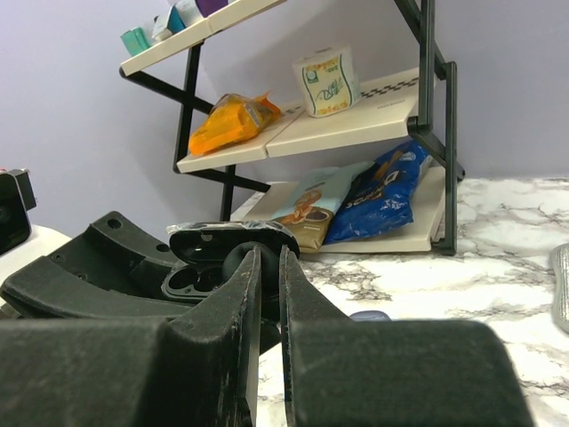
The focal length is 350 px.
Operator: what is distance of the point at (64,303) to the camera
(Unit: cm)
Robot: 14.9
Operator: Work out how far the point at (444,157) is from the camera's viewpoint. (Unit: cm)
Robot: 54.9
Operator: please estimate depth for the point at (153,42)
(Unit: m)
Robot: 0.593
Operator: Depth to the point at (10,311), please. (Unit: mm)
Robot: 155
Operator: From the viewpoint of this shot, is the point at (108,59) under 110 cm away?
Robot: Yes.
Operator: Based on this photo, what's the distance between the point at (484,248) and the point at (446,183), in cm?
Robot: 11.3
